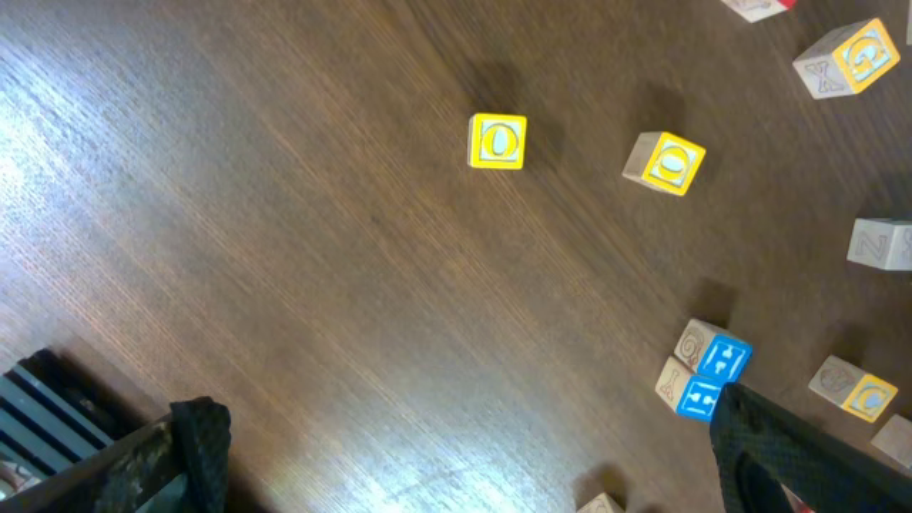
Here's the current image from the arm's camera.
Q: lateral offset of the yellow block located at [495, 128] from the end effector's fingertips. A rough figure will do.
Right 0.02 meters.
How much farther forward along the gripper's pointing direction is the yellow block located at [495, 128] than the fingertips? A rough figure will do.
0.20 meters.
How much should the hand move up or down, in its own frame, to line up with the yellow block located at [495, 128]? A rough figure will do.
Up 0.02 meters.
